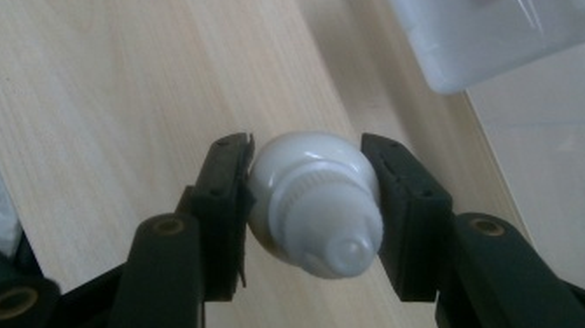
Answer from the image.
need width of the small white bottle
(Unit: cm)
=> 2.6
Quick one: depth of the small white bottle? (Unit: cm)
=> 7.1
